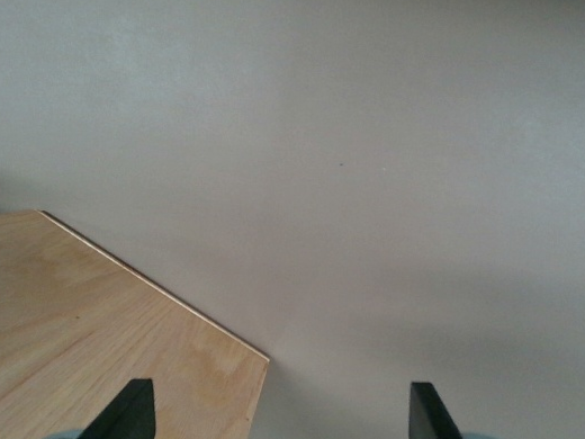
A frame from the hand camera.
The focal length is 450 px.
- nearer of the spot at (81, 240) and the spot at (464, 100): the spot at (464, 100)
- range to the spot at (159, 226): 61.0 cm
- the spot at (441, 393) observed depth: 62.3 cm
- camera-to-spot at (313, 74) distance: 53.3 cm
- camera-to-spot at (363, 130) distance: 53.9 cm
- depth to the spot at (307, 185): 56.4 cm
